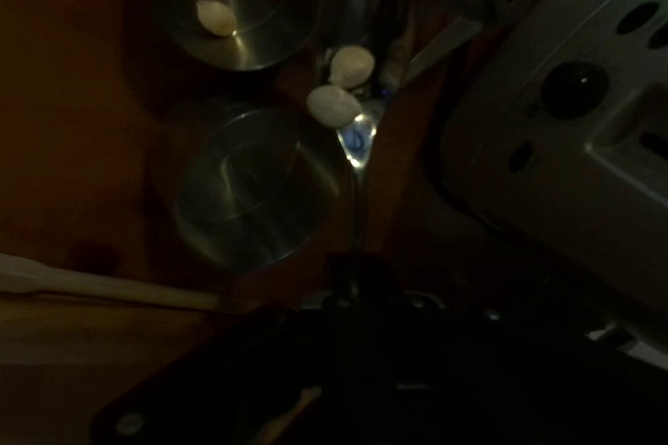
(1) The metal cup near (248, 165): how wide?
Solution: about 8.7 centimetres
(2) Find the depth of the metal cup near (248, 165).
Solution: about 21.4 centimetres
